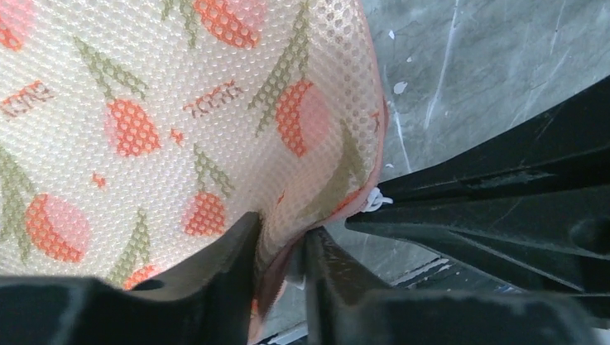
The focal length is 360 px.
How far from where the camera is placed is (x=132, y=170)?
0.14 metres

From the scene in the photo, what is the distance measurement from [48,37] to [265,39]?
0.08 meters

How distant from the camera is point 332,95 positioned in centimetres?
12.6

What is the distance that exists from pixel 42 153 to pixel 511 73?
0.25 meters

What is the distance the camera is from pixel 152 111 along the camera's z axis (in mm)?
137

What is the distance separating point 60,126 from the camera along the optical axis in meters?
0.13

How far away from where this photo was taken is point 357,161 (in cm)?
12.0

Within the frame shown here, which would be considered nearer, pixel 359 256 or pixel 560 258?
pixel 560 258

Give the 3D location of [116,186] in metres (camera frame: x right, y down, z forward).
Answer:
(-0.077, 0.006, 0.142)

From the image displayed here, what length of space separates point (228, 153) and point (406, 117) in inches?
4.41

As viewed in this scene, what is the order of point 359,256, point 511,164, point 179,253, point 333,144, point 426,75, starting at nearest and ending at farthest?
point 511,164, point 333,144, point 179,253, point 426,75, point 359,256

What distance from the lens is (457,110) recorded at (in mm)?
218

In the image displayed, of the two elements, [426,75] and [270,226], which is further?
[426,75]

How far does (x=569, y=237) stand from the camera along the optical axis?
8.5cm

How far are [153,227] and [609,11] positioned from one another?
29.2cm

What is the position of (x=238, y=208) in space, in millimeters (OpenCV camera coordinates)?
(-29, 16, 154)

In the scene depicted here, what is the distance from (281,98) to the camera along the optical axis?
13.7 cm
